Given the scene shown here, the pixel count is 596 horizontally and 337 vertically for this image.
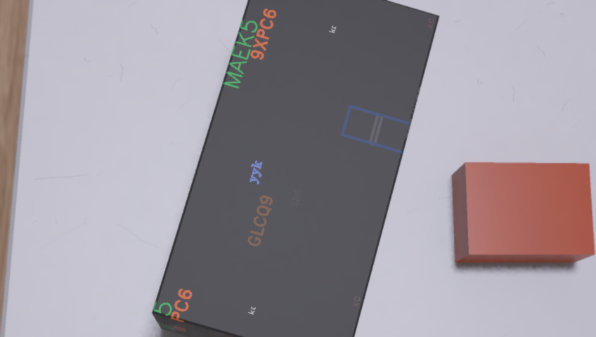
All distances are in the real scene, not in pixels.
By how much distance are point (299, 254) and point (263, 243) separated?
0.038 feet

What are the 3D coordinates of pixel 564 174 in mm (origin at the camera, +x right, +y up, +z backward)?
(101, -2, -430)

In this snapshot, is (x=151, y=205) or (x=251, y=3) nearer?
(x=251, y=3)

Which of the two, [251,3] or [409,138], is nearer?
[251,3]

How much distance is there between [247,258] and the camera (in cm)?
35.9

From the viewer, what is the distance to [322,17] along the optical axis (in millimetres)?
378

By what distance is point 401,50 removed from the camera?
37.8 cm

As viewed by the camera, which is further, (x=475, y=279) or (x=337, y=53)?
(x=475, y=279)

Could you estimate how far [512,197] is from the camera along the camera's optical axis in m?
0.426

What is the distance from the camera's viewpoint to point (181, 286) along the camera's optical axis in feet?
1.168

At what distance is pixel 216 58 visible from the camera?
0.453 metres

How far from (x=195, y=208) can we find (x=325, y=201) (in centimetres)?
4.2

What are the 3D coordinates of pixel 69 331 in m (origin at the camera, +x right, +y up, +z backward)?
(-0.086, -0.062, -0.427)

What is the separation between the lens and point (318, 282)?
360 millimetres

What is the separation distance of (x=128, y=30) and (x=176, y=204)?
74mm

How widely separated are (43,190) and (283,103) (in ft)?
0.389

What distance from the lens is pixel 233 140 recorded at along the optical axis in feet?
1.204
